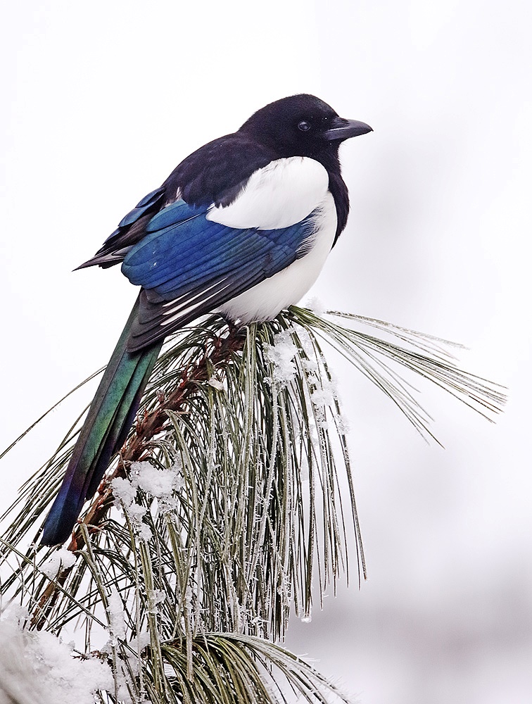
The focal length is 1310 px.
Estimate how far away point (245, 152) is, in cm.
104.4
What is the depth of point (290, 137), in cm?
109.8
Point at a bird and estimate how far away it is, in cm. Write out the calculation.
Position in the image: (213, 259)
Edge pixels: (41, 541), (326, 104)
Apparent span = √((326 - 41)² + (541 - 104)²) = 522 px
Actual span ≈ 39.2 cm
Depth = focal length × actual span / apparent span = 1310 × 39.2 / 522 = 98.4 cm
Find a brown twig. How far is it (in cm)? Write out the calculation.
Position in the image: (138, 452)
Edge pixels: (31, 623), (231, 325)
Apparent span = √((231 - 31)² + (623 - 325)²) = 359 px
Actual span ≈ 22.7 cm
Depth = focal length × actual span / apparent span = 1310 × 22.7 / 359 = 82.8 cm
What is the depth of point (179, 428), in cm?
80.8
